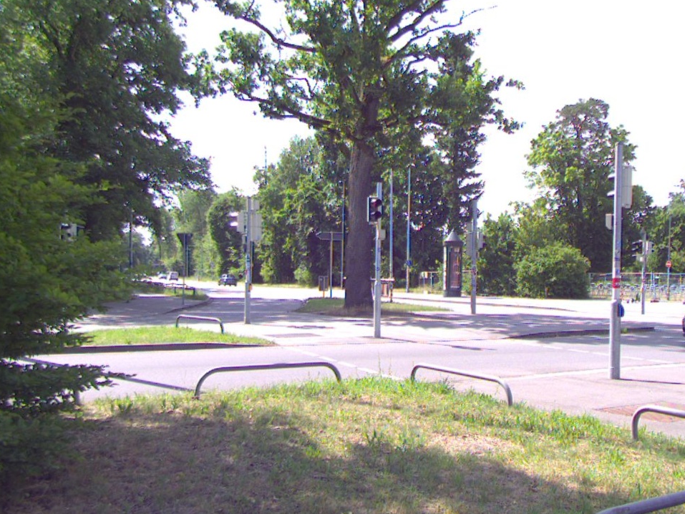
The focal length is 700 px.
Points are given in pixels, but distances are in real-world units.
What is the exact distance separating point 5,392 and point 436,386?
5.65 meters

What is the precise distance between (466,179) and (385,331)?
54.3m

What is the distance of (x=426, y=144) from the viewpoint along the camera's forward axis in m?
73.5

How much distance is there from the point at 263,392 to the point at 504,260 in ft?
173

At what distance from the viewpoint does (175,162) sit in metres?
32.7

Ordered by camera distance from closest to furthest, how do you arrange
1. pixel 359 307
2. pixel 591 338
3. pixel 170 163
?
pixel 591 338
pixel 359 307
pixel 170 163

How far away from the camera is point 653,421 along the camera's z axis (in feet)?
22.6

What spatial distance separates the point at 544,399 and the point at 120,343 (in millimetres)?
7749

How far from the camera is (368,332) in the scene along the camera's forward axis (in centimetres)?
1595

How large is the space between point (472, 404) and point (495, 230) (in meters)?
54.3

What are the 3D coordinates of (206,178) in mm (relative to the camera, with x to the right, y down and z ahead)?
(-6589, -3629, 34693)

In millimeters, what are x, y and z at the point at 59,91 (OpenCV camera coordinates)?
(-1954, -1093, 4983)

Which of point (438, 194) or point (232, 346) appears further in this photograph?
point (438, 194)

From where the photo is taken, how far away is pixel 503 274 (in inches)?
2296

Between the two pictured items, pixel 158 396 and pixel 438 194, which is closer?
pixel 158 396

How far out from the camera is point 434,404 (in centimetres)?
733

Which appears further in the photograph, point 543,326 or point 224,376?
point 543,326

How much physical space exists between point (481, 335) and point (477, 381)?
6734mm

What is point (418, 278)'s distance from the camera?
2873 inches

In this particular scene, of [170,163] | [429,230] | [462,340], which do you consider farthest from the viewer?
[429,230]

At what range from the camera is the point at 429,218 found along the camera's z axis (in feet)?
241

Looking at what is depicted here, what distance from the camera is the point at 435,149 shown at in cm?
6976

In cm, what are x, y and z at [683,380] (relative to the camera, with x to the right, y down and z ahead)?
(479, 166, 970)
